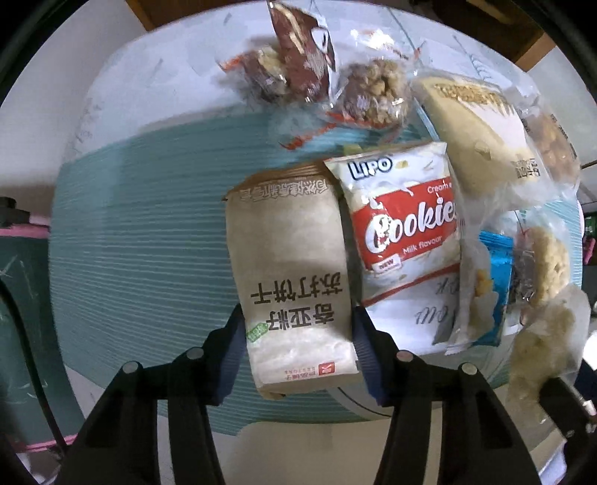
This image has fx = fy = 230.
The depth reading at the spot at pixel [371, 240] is 3.7 inches.
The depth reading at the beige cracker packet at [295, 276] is 3.8 inches.
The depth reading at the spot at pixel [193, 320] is 4.8 inches.
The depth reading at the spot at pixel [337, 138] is 4.7 inches.
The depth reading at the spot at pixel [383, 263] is 3.8 inches.
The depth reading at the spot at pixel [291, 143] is 4.7 inches.
